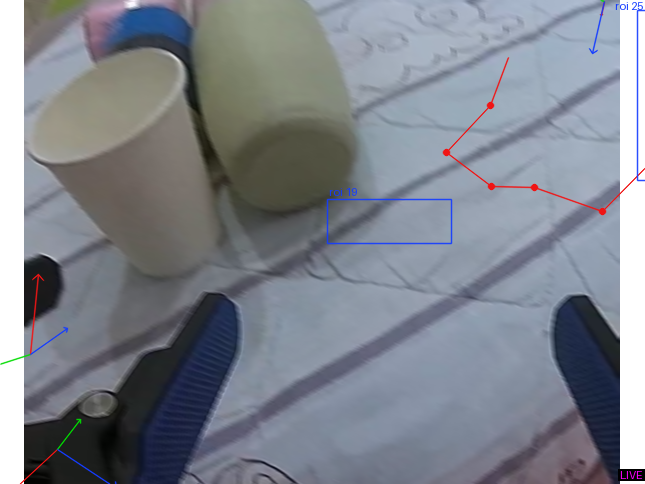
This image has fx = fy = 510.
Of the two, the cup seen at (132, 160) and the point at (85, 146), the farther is the point at (85, 146).
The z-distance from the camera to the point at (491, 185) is 8.8 inches.
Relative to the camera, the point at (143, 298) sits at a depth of 9.0 inches.
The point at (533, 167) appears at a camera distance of 8.8 inches.
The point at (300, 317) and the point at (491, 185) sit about 4.1 inches from each other.
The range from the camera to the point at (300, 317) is 8.1 inches.
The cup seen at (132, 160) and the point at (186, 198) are 1.4 inches apart.
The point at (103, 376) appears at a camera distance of 8.1 inches.
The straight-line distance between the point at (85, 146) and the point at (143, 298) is 2.9 inches.
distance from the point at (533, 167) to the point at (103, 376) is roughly 8.7 inches
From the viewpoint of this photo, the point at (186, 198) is 8.0 inches away.
